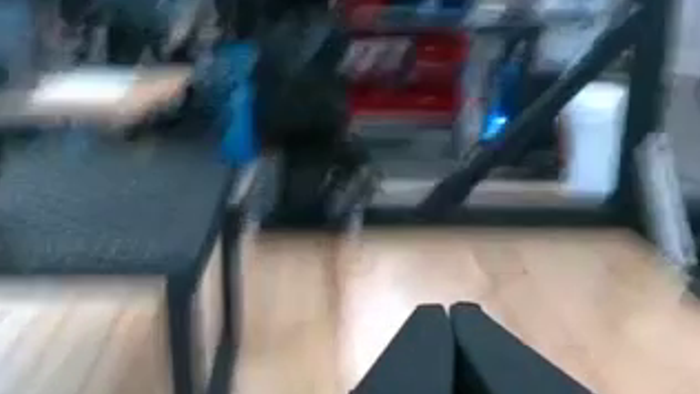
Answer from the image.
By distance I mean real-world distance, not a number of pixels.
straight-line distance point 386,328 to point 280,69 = 22 centimeters.
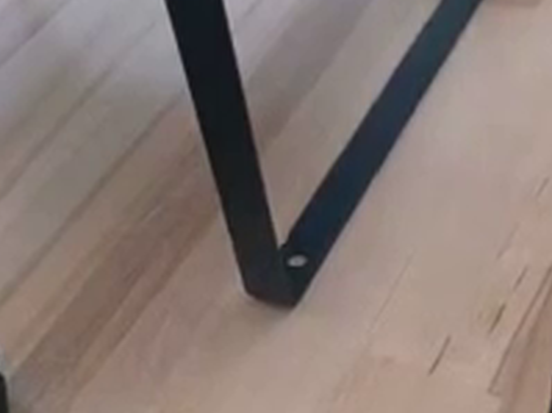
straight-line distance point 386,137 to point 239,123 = 12 centimeters.
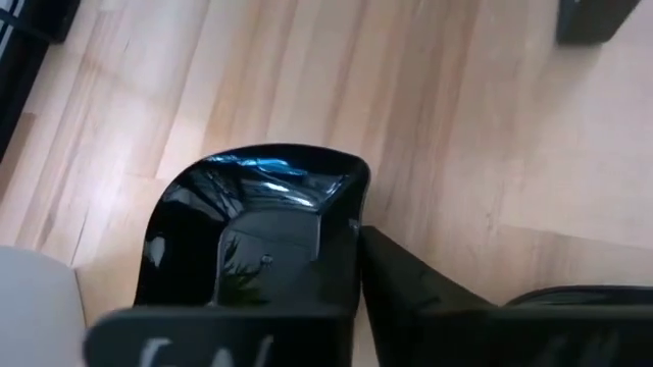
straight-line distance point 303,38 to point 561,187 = 13 centimeters.
